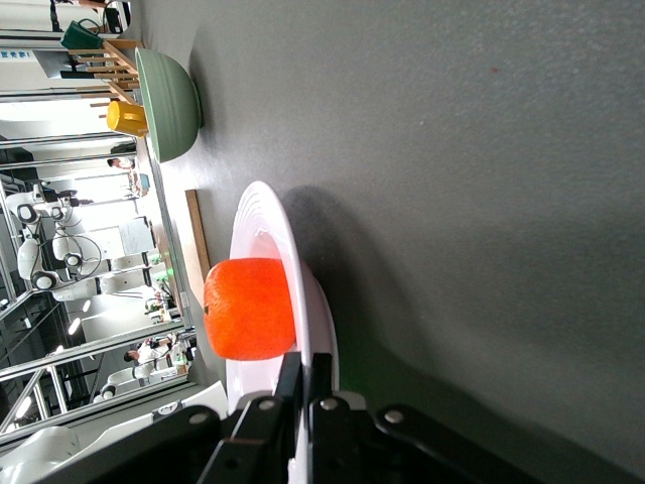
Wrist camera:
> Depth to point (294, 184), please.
242 millimeters.
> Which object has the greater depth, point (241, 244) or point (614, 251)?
Point (241, 244).
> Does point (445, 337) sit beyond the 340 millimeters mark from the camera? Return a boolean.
False
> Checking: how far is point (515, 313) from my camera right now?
111 millimeters.
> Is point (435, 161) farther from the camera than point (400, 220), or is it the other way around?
Point (400, 220).
